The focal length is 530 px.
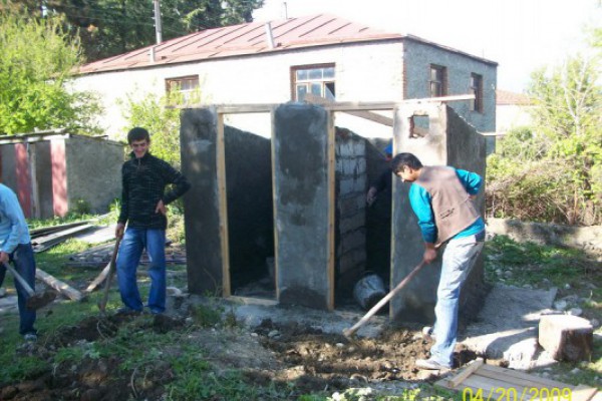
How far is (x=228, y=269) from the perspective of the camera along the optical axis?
6332 mm

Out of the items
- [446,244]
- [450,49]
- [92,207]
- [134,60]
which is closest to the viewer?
[446,244]

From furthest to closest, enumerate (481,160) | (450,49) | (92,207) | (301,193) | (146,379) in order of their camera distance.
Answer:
(450,49)
(92,207)
(481,160)
(301,193)
(146,379)

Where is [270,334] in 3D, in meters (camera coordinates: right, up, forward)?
(-0.30, -1.33, 5.22)

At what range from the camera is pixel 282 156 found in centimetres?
586

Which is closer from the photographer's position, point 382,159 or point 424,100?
point 424,100

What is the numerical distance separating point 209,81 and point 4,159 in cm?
665

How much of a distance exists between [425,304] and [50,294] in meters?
3.52

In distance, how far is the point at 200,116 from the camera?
6.19 m

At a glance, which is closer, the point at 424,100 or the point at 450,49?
the point at 424,100

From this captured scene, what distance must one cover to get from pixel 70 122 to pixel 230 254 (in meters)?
12.4

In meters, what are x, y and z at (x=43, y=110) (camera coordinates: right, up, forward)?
(-7.50, 2.62, 15.37)

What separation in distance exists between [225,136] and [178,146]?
820 centimetres

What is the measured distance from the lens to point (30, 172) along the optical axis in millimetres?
13727

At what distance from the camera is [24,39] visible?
57.1ft

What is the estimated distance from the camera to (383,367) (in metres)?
4.41

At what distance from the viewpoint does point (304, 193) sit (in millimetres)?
5785

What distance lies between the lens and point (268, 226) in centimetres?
756

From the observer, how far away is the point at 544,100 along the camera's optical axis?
9.66m

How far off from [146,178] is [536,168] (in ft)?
23.9

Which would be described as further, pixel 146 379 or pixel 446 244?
pixel 446 244

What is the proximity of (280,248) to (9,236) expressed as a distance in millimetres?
2697

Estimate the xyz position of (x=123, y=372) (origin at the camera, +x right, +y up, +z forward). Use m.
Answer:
(-1.30, -1.26, 3.86)
